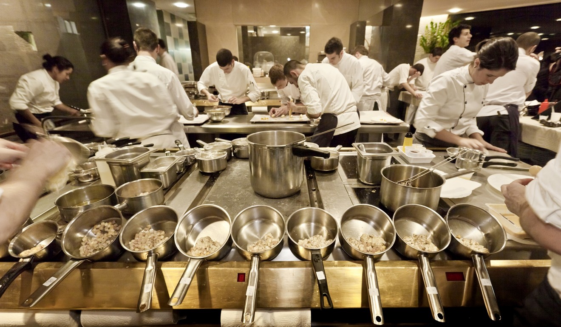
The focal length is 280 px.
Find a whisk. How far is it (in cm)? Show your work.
Position in the image: (431, 168)
Edge pixels: (399, 184), (469, 148)
Size in the image = sqrt((469 - 399)^2 + (184 - 148)^2) = 79 px
Actual size ≈ 29.0 cm
Distance from the camera = focal length * actual size / size in the image = 280 * 29.0 / 79 = 102.8 cm
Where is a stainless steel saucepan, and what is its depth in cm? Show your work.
Position in the image: (485, 237)
Edge pixels: (466, 204), (497, 319)
Size in the image = sqrt((497 - 466)^2 + (319 - 204)^2) = 119 px
Actual size ≈ 36.4 cm
Distance from the camera = focal length * actual size / size in the image = 280 * 36.4 / 119 = 85.6 cm
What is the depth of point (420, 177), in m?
1.057
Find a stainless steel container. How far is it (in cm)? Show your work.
Position in the image: (372, 161)
Edge pixels: (364, 183), (380, 142)
Size in the image = sqrt((380 - 364)^2 + (183 - 142)^2) = 44 px
Actual size ≈ 17.2 cm
Distance from the camera = focal length * actual size / size in the image = 280 * 17.2 / 44 = 109.5 cm
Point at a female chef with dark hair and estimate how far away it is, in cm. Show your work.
Position in the image: (463, 98)
Edge pixels: (427, 146), (508, 38)
Size in the image = sqrt((508 - 427)^2 + (146 - 38)^2) = 135 px
Actual size ≈ 75.8 cm
Distance from the camera = focal length * actual size / size in the image = 280 * 75.8 / 135 = 157.2 cm
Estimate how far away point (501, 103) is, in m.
2.052
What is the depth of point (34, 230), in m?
0.850
